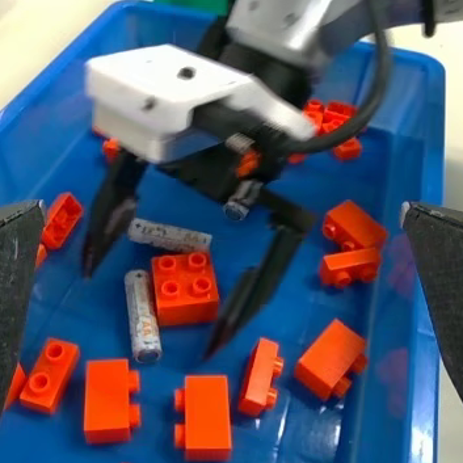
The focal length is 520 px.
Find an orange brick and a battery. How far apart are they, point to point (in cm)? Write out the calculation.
Orange brick: pixel (185, 286), depth ≈ 25.5 cm
Battery: pixel (139, 316), depth ≈ 24.5 cm
Difference across the image ≈ 2.5 cm
Depth difference = 25.5 − 24.5 = 1.0 cm
Straight-line distance = √(difference across the image² + depth difference²) = √(2.5² + 1.0²) = 2.7 cm
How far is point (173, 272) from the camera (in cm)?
26.0
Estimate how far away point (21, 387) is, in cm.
23.1
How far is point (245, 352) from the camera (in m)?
0.246
